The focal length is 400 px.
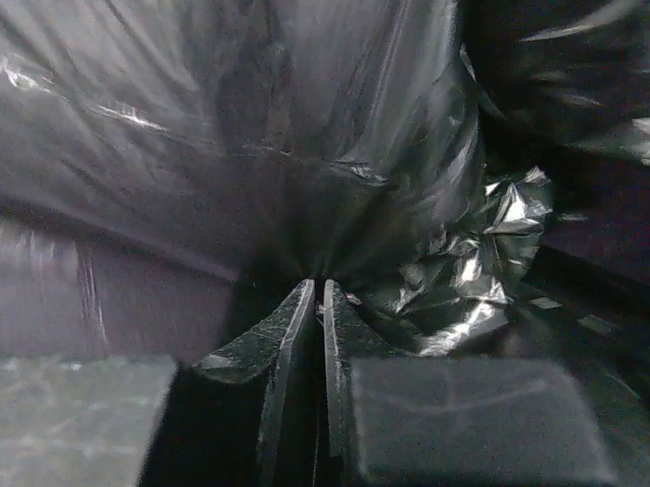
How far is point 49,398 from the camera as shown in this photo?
32mm

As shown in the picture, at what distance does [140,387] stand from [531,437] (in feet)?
0.112

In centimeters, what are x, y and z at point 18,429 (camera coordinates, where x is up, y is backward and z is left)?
(-1.4, -3.0, 2.4)

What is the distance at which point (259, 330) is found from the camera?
9.6 centimetres

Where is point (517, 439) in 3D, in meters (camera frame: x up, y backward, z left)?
(-0.015, -0.029, -0.014)

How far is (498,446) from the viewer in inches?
1.15

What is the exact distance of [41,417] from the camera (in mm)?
31

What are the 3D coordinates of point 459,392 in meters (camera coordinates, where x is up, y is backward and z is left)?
(-0.012, -0.032, -0.010)

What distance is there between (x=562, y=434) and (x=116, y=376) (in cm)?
3.7

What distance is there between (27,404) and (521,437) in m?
0.038

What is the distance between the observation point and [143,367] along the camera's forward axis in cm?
3.9

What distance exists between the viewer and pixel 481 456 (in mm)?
29

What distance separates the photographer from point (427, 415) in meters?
0.032

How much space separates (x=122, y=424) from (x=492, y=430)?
3.1 centimetres

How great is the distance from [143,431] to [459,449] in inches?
1.08

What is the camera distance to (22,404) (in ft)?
0.103

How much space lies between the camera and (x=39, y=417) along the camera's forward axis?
3.1 centimetres
